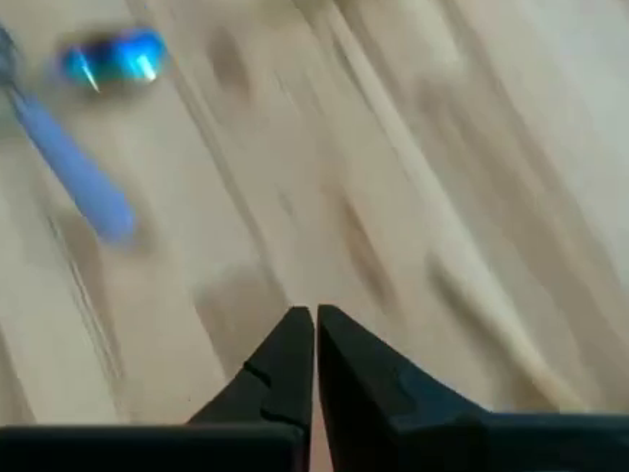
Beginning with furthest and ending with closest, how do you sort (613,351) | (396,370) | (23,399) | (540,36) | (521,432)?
(540,36) > (613,351) > (23,399) > (396,370) > (521,432)

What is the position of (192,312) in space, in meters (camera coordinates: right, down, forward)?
(-0.057, 0.036, 0.215)

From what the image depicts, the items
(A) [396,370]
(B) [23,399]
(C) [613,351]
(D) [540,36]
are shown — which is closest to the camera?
(A) [396,370]

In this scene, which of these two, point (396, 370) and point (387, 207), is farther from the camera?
point (387, 207)

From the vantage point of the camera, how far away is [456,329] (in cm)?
22.1

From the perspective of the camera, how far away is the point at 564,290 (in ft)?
0.75

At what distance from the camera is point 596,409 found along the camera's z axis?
0.715ft

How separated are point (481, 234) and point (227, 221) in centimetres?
12.1

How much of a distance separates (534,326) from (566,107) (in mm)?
112

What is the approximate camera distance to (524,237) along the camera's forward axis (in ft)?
0.76

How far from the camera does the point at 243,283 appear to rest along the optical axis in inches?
8.62

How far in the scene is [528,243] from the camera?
0.23 metres

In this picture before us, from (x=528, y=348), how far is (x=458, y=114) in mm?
117

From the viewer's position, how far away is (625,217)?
0.781 ft

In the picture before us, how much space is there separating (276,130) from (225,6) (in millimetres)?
77

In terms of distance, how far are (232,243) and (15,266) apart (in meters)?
0.11

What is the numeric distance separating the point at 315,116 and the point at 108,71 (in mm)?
108

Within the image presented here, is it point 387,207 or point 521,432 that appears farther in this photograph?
point 387,207

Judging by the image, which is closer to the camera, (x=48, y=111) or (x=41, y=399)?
(x=41, y=399)

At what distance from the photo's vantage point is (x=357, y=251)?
22.6 cm

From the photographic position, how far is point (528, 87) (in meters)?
0.25

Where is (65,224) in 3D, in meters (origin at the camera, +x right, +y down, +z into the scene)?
(-0.122, -0.006, 0.219)

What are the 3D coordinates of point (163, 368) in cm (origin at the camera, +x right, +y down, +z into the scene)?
(-6.9, 6.1, 20.8)
